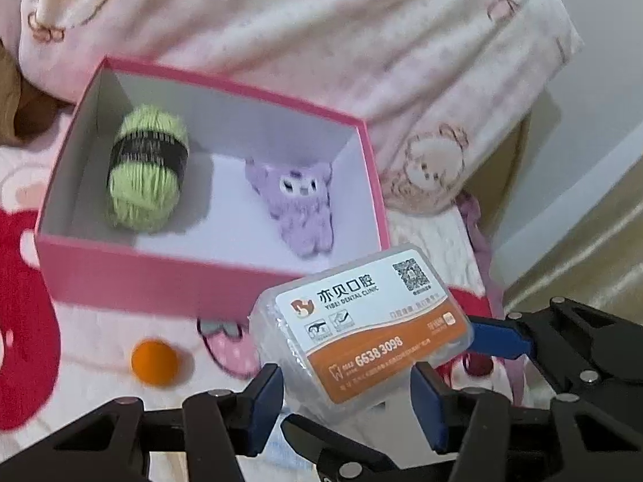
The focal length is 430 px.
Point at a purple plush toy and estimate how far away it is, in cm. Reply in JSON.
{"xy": [297, 201], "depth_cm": 45.3}
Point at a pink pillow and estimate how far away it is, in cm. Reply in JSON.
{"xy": [340, 18], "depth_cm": 38.7}
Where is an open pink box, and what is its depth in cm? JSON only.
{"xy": [71, 258], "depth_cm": 25.1}
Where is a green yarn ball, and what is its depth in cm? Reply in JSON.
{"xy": [148, 167], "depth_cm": 33.5}
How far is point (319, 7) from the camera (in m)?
0.371
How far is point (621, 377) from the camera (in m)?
0.136
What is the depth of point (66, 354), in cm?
29.7
